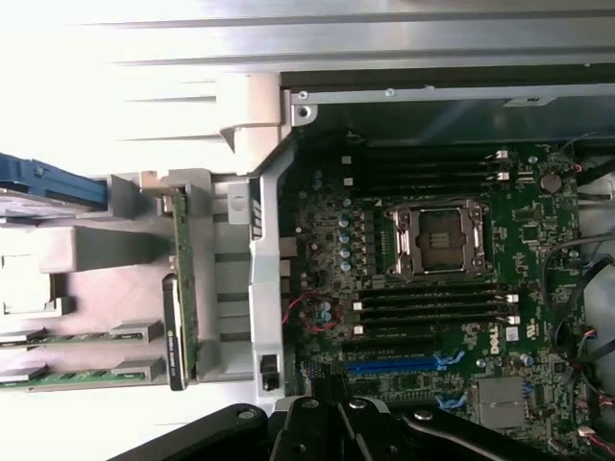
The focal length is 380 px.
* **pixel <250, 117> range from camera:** 212 mm
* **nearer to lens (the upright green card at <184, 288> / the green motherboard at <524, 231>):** The upright green card
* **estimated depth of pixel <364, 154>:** 362 mm
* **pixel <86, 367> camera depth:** 364 mm
